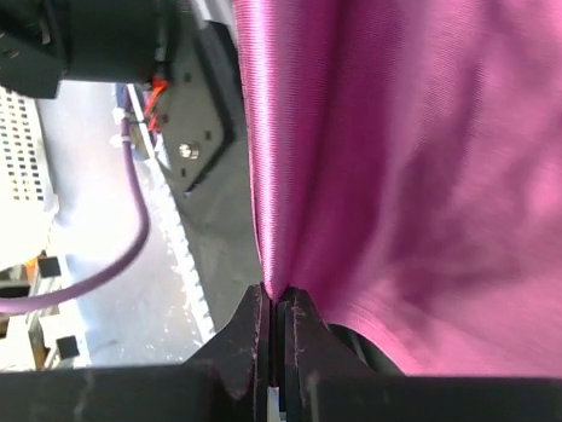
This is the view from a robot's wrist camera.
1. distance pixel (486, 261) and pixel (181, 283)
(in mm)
227 mm
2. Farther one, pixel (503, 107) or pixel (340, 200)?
pixel (340, 200)
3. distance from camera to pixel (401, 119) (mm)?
171 mm
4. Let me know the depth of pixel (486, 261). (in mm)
158 mm
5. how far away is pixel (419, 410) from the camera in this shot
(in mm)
31 mm
